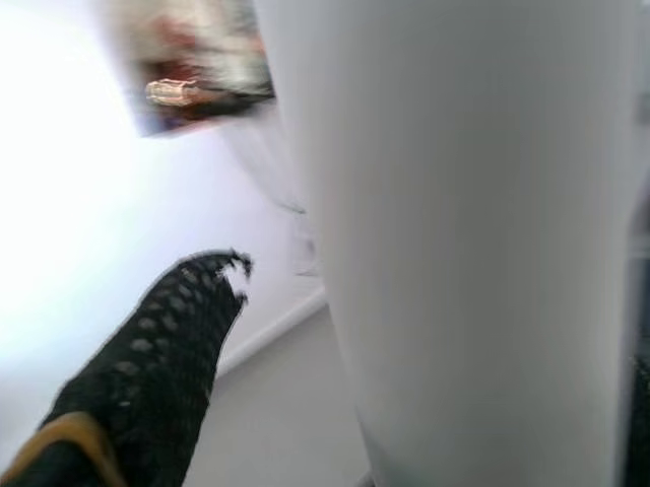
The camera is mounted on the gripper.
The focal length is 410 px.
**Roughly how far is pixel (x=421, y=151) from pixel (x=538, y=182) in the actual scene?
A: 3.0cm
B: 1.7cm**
A

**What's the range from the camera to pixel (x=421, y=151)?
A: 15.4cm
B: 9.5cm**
B

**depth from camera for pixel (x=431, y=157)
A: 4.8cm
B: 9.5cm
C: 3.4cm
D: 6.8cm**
B

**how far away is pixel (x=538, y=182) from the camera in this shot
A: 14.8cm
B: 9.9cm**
B

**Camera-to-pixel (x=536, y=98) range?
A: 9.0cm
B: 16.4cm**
A

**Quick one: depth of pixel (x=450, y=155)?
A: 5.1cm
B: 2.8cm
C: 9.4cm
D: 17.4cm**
C

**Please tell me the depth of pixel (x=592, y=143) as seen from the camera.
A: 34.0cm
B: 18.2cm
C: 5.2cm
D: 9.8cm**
D

